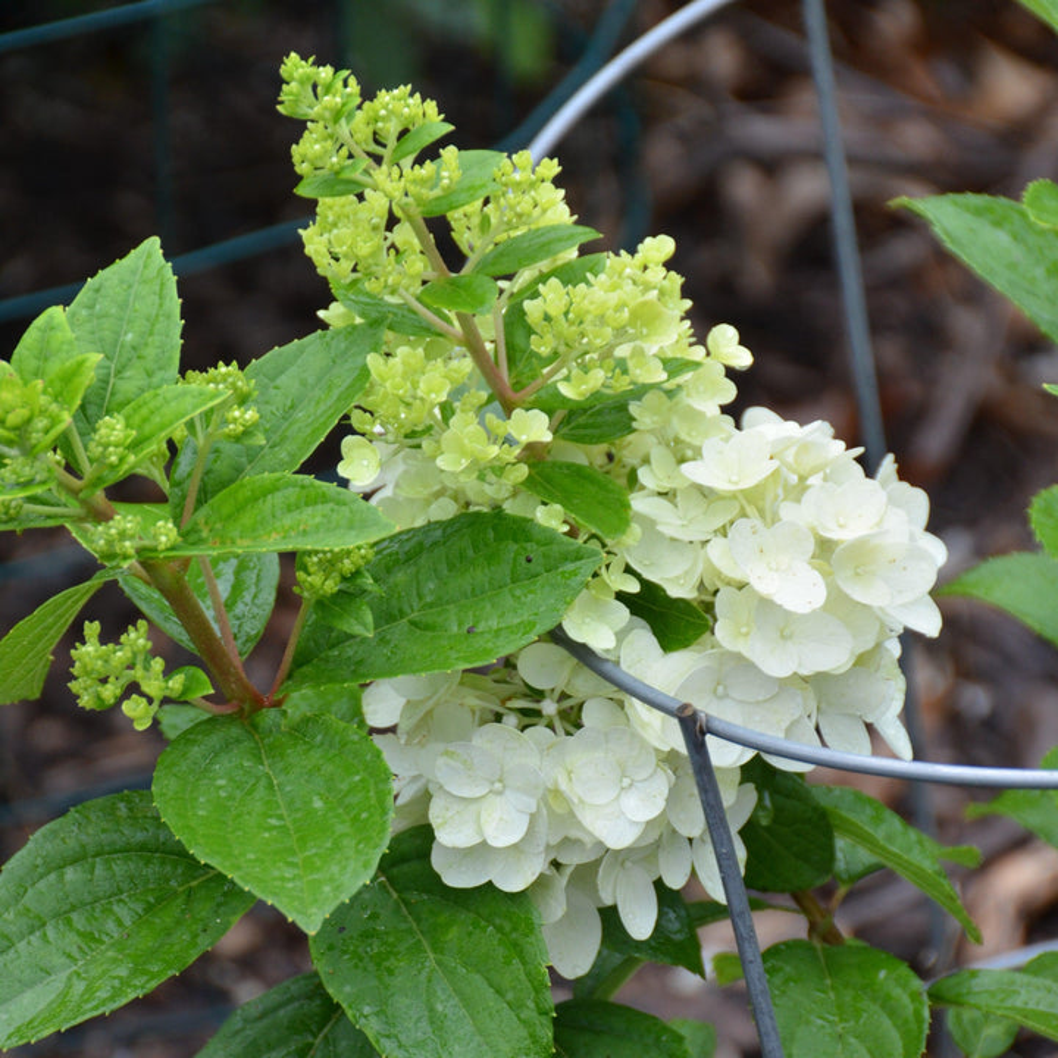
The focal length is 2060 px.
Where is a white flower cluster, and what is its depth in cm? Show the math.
Pixel: (551, 791)
Edges: (369, 688), (722, 888)
Size in pixels = sqrt((722 - 369)**2 + (888 - 688)**2) = 406 px
True size ~ 9.8 cm
Distance from the camera = focal length * true size / size in pixels = 2060 * 9.8 / 406 = 49.7 cm
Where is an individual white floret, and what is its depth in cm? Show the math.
Pixel: (609, 782)
Edges: (559, 739), (651, 819)
Size in pixels = sqrt((651 - 559)**2 + (819 - 739)**2) = 122 px
True size ~ 2.9 cm
Distance from the camera = focal length * true size / size in pixels = 2060 * 2.9 / 122 = 49.0 cm
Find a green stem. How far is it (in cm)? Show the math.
Pixel: (202, 632)
Edges: (153, 559), (253, 709)
Size in pixels = sqrt((253 - 153)**2 + (709 - 559)**2) = 180 px
True size ~ 4.3 cm
Distance from the camera = focal length * true size / size in pixels = 2060 * 4.3 / 180 = 49.2 cm
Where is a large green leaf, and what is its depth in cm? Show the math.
Pixel: (457, 597)
Edges: (296, 673), (581, 544)
Size in pixels = sqrt((581 - 296)**2 + (673 - 544)**2) = 313 px
True size ~ 7.4 cm
Distance from the camera = focal length * true size / size in pixels = 2060 * 7.4 / 313 = 48.7 cm
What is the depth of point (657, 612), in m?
0.507
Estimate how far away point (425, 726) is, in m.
0.509
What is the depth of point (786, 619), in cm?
47.8
